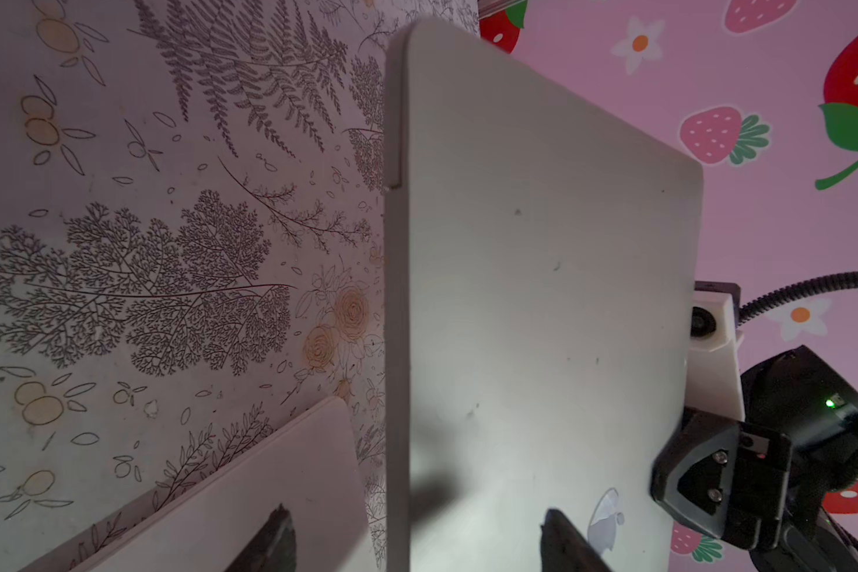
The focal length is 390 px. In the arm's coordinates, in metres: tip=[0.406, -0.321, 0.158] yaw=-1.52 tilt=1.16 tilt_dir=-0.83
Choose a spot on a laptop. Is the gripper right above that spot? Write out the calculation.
Laptop: at (543, 206)
Going straight down, the gripper lands at: (427, 515)
Offset right in the image ≈ 0.022 m
Offset up in the image ≈ 0.075 m
Image right, in the arm's axes = (cos(yaw), sin(yaw)) = (cos(-1.52), sin(-1.52)) = (0.051, -0.999)
Image up, in the arm's axes = (-sin(yaw), cos(yaw)) = (0.999, 0.051)
Move = offset right × image right + offset up × image up = 0.022 × (0.051, -0.999) + 0.075 × (0.999, 0.051) = (0.076, -0.018) m
Target = tip + move = (0.406, -0.321) + (0.076, -0.018) = (0.482, -0.339) m
Length of the move = √(0.076² + (-0.018)²) = 0.078 m
Lined up (within 0.02 m)? 0.078 ≥ 0.02, so no
